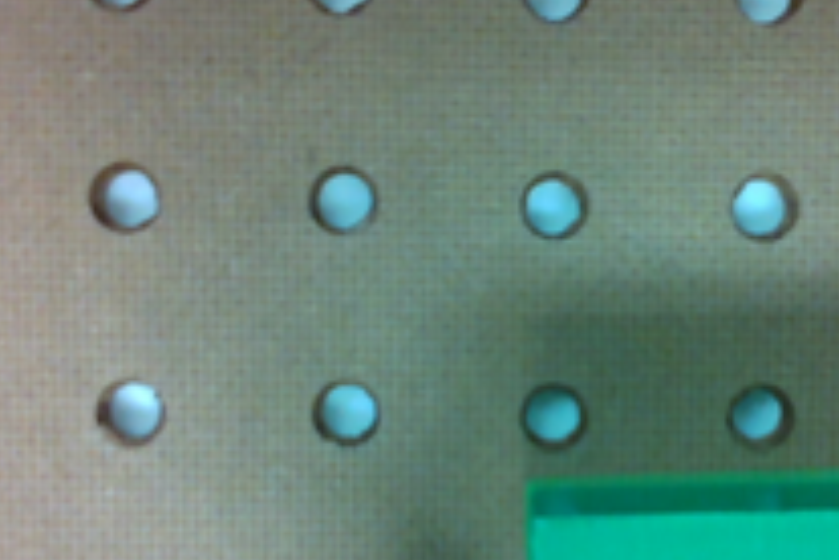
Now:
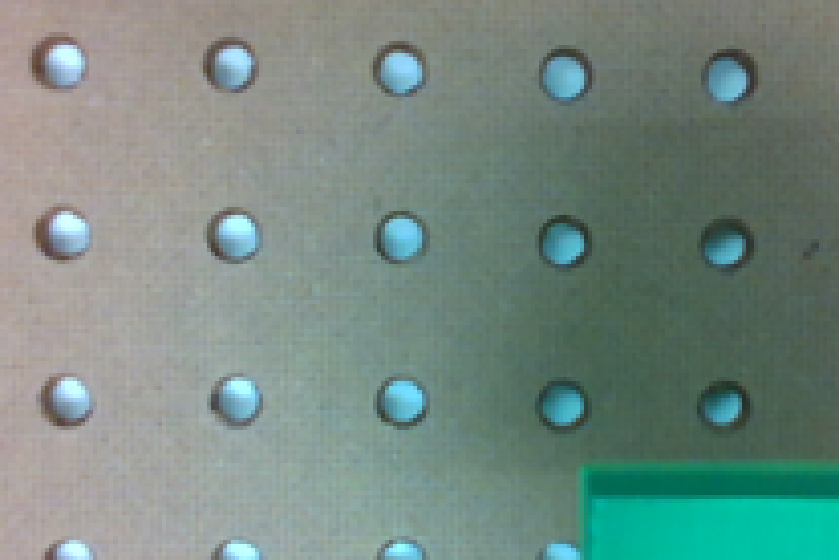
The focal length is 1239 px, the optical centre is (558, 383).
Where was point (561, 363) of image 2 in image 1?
[551, 361]
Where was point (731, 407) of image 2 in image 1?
[769, 417]
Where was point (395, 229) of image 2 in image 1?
[335, 189]
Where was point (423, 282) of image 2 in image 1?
[373, 257]
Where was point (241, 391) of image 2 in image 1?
[137, 399]
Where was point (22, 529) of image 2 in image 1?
out of view
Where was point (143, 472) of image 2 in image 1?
[12, 505]
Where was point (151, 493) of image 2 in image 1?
[23, 531]
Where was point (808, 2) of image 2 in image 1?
out of view
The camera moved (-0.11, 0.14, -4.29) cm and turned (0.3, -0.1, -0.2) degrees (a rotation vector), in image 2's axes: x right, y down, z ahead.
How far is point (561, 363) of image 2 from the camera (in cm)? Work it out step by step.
In image 1: (551, 361)
Lens distortion: small
With the camera's turn undone = (551, 361) rotated by (-0.3, 0.1, 0.2) degrees = (553, 367)
Parallax in x = 553 - 561 = -8 px, too small to triangulate
Depth ≈ 19.4 cm
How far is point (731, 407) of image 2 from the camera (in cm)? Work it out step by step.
In image 1: (769, 417)
Lens distortion: small
With the camera's turn undone = (769, 417) rotated by (-0.3, 0.1, 0.2) degrees = (771, 424)
Parallax in x = 771 - 731 = 40 px
Pixels from centre = 771 - 558 = 213 px
Depth = (focal length · move right - pixels from centre · move ahead) / parallax = (1239 · (-0.11) - 213 · (-4.29)) / 40 = (-136.29 - (-913.77)) / 40 = 777.48 / 40 = 19.4 cm
